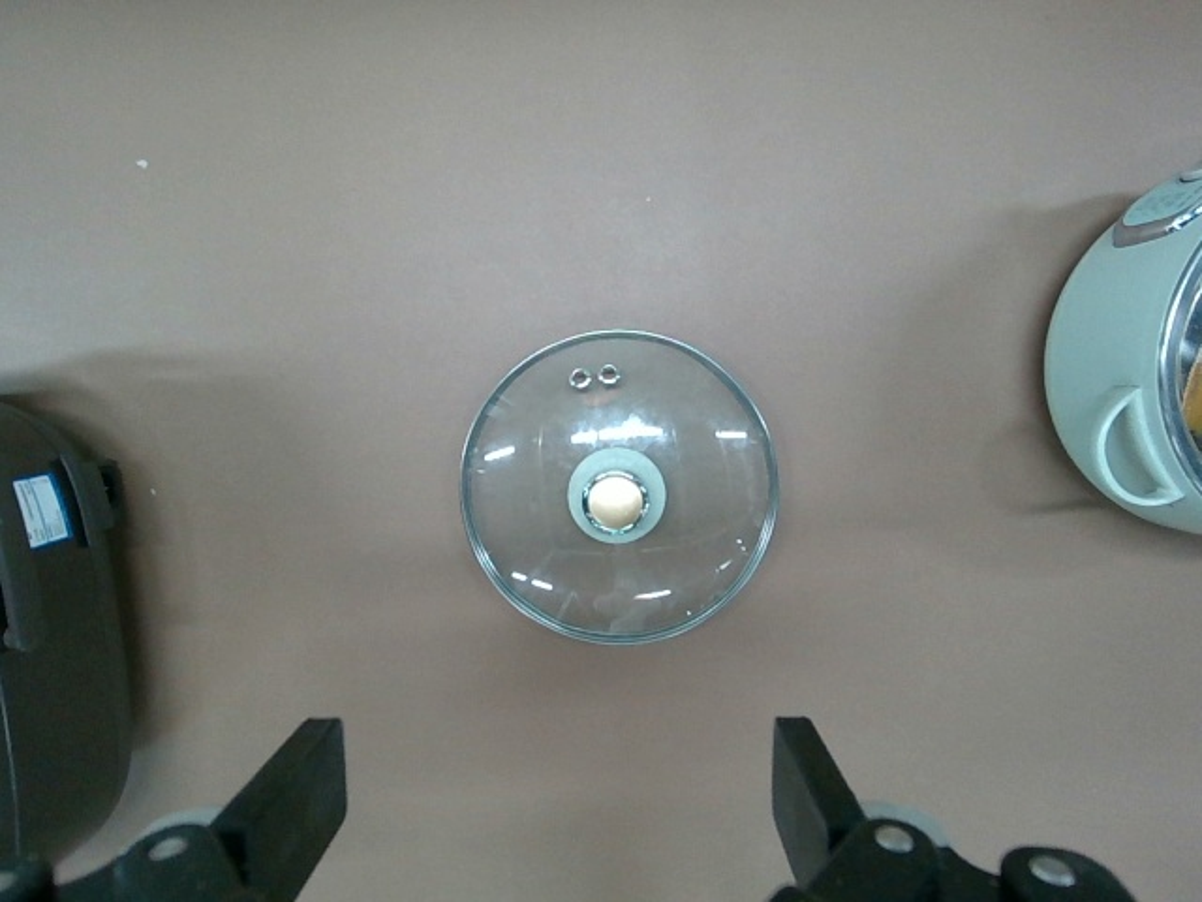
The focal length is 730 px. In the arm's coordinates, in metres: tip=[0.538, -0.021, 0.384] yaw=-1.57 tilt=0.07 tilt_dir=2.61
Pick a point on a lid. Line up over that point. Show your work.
Lid: pixel (620, 461)
Where the gripper would land: (608, 480)
Error right in the picture ≈ 0.008 m
Error up in the picture ≈ 0.009 m
Picture right, in the arm's axes = (cos(yaw), sin(yaw)) = (cos(-1.57), sin(-1.57)) = (0.001, -1.000)
Picture up, in the arm's axes = (-sin(yaw), cos(yaw)) = (1.000, 0.001)
Move = error right * picture right + error up * picture up = 0.008 * (0.001, -1.000) + 0.009 * (1.000, 0.001) = (0.009, -0.008) m
New position = tip + move = (0.538, -0.021) + (0.009, -0.008) = (0.547, -0.029) m
Distance to move = sqrt(0.009^2 + (-0.008)^2) = 0.012 m
Lined up already (within 0.02 m)? 0.012 < 0.02, so yes
